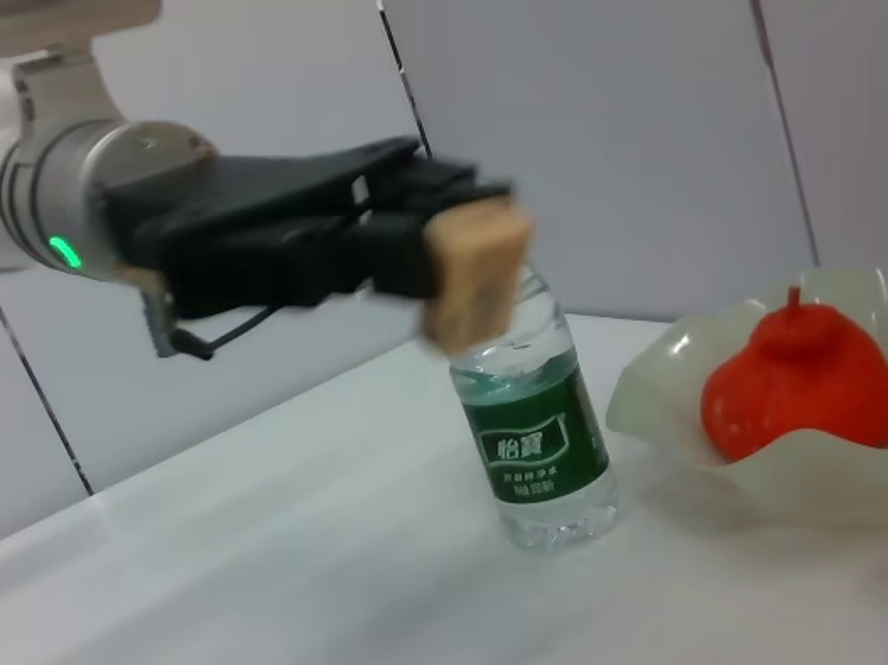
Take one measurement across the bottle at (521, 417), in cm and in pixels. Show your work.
Physical size ≈ 5.5 cm
Edges: (474, 433), (586, 396)
Size in the image = √((586 - 474)² + (433 - 396)²) = 118 px
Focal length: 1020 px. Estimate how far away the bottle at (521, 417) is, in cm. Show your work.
Depth = focal length · physical size / size in the image = 1020 · 5.5 / 118 = 47.5 cm
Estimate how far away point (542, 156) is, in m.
0.797
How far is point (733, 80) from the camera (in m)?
0.604
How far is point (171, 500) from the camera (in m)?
0.780
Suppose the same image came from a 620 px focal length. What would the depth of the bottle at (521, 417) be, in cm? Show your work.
Depth = focal length · physical size / size in the image = 620 · 5.5 / 118 = 28.9 cm
